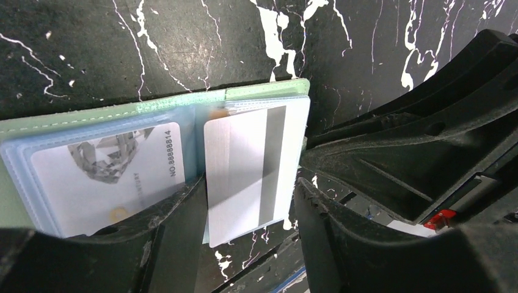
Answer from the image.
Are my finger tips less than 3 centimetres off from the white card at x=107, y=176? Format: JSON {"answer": false}
